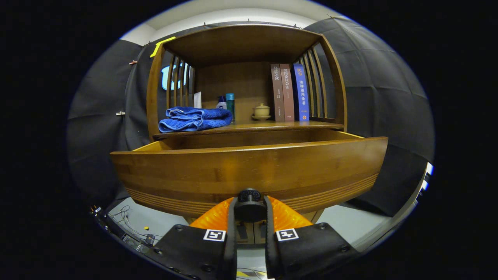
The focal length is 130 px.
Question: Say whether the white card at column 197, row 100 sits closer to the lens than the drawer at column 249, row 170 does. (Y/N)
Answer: N.

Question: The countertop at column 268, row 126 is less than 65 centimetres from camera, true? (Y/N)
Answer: Y.

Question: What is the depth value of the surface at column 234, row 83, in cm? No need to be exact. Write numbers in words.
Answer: Fifty-five centimetres.

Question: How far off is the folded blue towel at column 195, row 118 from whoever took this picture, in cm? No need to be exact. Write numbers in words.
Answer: Twenty-nine centimetres.

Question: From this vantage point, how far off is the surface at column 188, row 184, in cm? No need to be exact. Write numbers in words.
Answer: Fourteen centimetres.

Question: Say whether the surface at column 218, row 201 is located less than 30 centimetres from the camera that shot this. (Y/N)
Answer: Y.

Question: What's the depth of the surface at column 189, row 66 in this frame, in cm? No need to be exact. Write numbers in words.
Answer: Forty-five centimetres.

